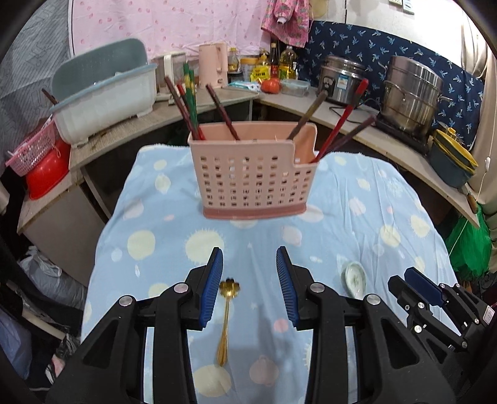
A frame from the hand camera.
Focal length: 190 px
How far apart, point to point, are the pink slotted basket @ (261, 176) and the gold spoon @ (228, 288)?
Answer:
16.1 cm
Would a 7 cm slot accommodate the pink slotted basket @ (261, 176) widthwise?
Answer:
no
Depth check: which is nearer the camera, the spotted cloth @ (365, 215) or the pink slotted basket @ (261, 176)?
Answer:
the pink slotted basket
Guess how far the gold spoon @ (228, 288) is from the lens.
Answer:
23.3 cm
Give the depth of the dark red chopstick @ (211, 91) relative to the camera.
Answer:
24.0 cm
